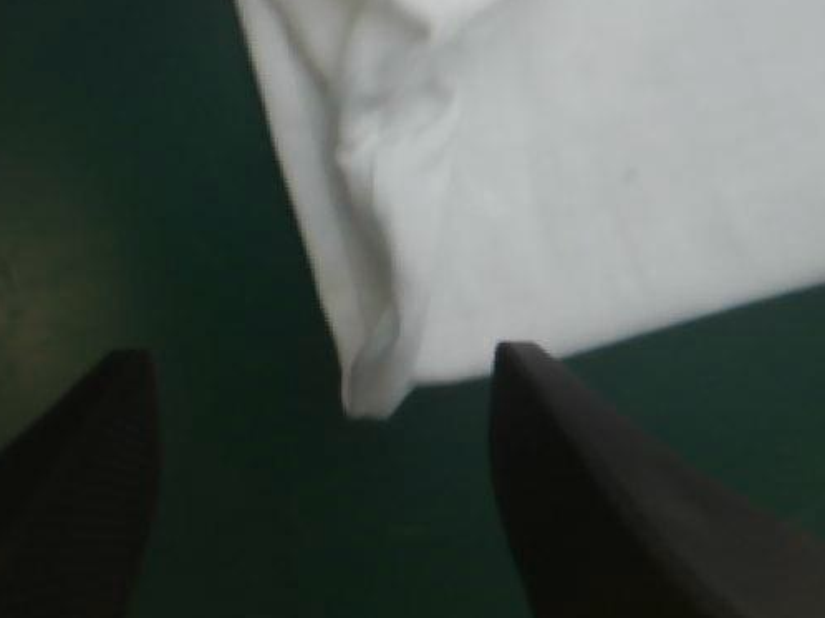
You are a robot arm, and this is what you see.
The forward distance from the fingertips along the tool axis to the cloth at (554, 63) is 9 centimeters.
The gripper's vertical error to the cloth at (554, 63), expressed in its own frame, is 3 centimeters up.
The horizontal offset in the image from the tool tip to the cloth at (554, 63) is 6 centimeters right.
